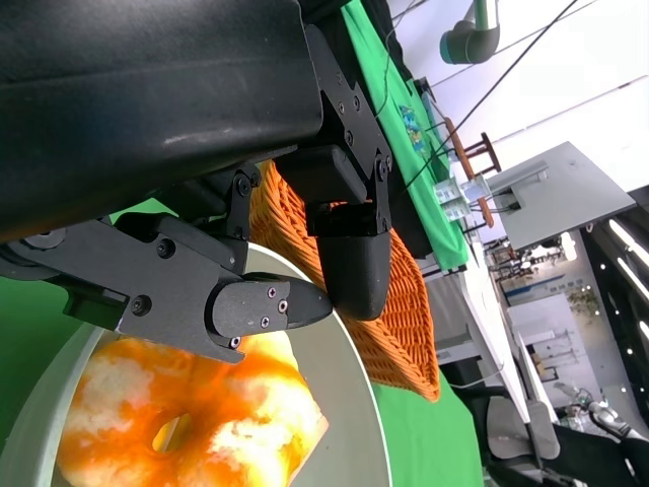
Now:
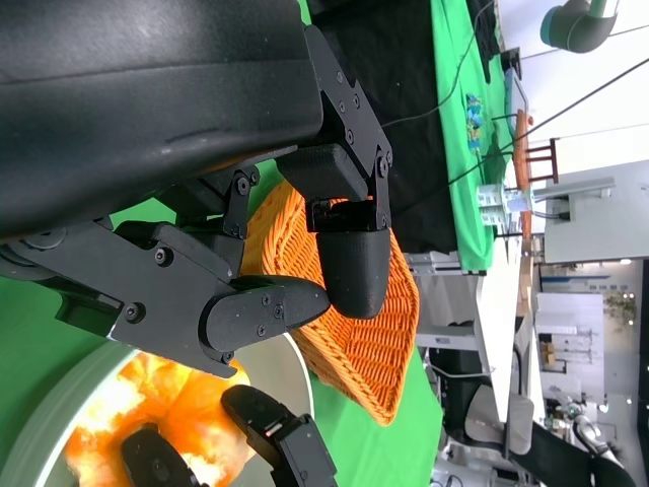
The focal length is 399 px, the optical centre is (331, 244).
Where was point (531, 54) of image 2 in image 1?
[438, 81]
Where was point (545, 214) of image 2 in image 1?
[496, 209]
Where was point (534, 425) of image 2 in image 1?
[555, 426]
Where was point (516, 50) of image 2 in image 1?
[424, 79]
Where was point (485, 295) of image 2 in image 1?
[470, 293]
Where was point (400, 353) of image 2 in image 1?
[421, 329]
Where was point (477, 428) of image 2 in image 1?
[502, 445]
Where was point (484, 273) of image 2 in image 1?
[464, 268]
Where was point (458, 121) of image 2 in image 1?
[399, 126]
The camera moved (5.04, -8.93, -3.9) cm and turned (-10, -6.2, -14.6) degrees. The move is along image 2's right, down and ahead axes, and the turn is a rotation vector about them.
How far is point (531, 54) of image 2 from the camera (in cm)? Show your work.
Same point in image 1: (438, 81)
Lens distortion: small
Without the rotation = (438, 81) rotated by (10, 6.2, 14.6) degrees = (551, 28)
Disparity in y = 28 - 54 = -26 px
Pixels from centre = 28 - 244 = -216 px
Depth = (focal length × move down - pixels from centre × move ahead) / disparity = (399 × (-8.93) - (-216) × (-3.9)) / (-26) = (-3563.07 - 842.4) / (-26) = -4405.47 / (-26) = 169.4 cm
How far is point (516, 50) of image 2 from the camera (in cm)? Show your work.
Same point in image 1: (424, 79)
Lens distortion: small
Without the rotation = (424, 79) rotated by (10, 6.2, 14.6) degrees = (535, 22)
Disparity in y = 22 - 50 = -28 px
Pixels from centre = 22 - 244 = -222 px
Depth = (focal length × move down - pixels from centre × move ahead) / disparity = (399 × (-8.93) - (-222) × (-3.9)) / (-28) = (-3563.07 - 865.8) / (-28) = -4428.87 / (-28) = 158.2 cm
